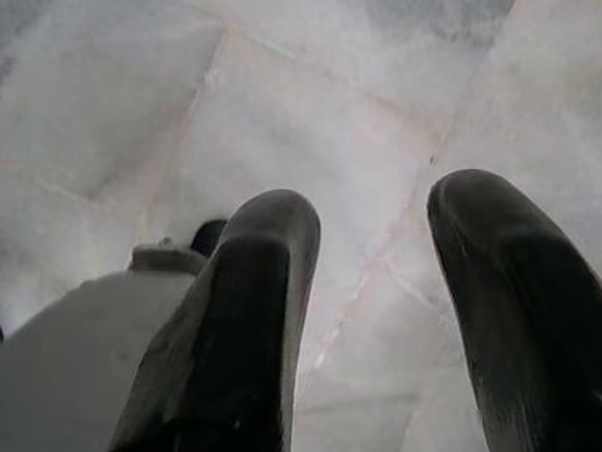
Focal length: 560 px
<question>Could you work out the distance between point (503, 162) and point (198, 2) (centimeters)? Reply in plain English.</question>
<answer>Somewhere around 36.6 cm.</answer>
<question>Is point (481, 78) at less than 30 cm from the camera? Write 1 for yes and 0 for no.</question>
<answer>0</answer>
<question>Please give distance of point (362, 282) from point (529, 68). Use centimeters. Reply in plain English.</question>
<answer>It comes to 29.1 cm.</answer>
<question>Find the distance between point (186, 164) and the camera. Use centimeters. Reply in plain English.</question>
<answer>Close to 59.3 cm.</answer>
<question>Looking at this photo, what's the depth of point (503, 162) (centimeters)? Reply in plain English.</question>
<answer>59.5 cm from the camera.</answer>
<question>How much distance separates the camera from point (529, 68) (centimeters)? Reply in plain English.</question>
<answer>58.3 cm, roughly.</answer>
